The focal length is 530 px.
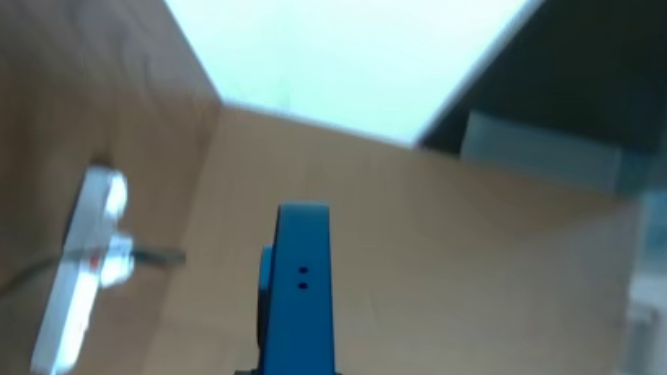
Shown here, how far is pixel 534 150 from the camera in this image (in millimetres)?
996

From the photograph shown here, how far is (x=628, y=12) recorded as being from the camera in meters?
0.73

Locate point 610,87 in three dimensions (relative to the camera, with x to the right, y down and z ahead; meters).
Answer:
(0.434, -0.157, 0.871)

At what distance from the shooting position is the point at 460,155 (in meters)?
0.98

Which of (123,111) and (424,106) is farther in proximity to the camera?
(424,106)

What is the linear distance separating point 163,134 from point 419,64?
350 mm

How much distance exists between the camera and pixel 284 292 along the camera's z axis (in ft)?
0.29

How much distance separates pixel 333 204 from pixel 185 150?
0.907 ft

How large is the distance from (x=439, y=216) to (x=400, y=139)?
15.2 centimetres

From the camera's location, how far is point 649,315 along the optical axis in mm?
3017

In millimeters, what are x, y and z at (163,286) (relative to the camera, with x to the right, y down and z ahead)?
(-297, 172, 900)

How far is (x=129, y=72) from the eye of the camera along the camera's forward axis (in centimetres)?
56.3

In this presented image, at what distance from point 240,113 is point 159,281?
0.34 meters

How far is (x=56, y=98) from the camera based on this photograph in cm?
43.2

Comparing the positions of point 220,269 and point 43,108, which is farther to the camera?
point 220,269

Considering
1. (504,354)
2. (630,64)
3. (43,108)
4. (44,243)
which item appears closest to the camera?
(43,108)

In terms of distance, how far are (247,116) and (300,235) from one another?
2.967ft

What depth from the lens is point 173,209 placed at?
85.6cm

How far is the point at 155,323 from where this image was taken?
911 mm

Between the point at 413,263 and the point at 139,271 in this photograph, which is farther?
the point at 413,263

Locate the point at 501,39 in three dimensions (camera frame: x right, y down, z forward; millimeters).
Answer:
(166, -147, 548)

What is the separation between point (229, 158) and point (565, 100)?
588mm

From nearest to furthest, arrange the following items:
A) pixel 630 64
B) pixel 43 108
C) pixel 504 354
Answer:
pixel 43 108 < pixel 630 64 < pixel 504 354
